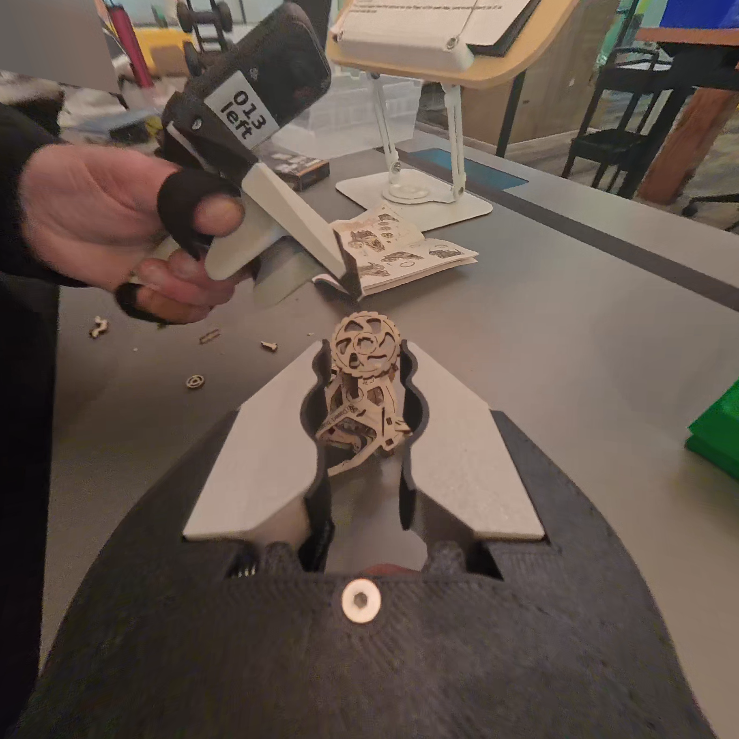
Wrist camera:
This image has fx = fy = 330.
Of the open instruction booklet at x=406, y=251 and the small dark box at x=300, y=171, which one is farther from the camera? small dark box
I want to know how far the white stand at x=414, y=196 is from the camera. (in cm) 50.4
quick check: the toothed wheel at x=364, y=346 or pixel x=473, y=400 closer to cam? pixel x=473, y=400
how much deeper in the frame is pixel x=4, y=690 than pixel x=154, y=519
(in cm) 9.0
Please compute the straight-line distance between the grey table at x=566, y=365 and the open instruction booklet at x=406, y=251. (in cm) 20.5
Determine whether the grey table at x=566, y=365 or the pale wooden model assembly at x=361, y=411 is closer to the camera. pale wooden model assembly
Is pixel x=463, y=364 at a shallower depth than pixel x=374, y=571? Reply YES or NO. NO
